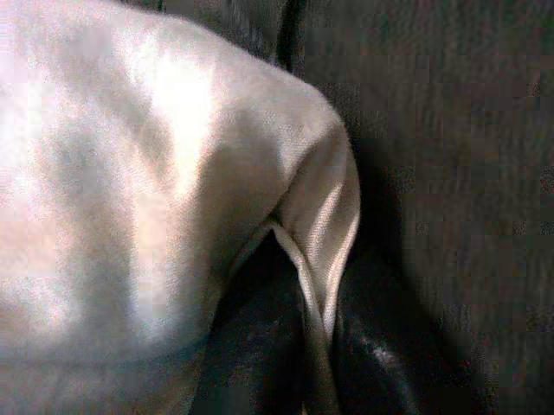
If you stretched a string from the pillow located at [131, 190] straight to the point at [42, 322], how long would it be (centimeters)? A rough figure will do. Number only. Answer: 3
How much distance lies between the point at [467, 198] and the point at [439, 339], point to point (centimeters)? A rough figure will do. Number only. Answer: 3
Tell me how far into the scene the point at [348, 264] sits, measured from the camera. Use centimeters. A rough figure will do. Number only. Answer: 7
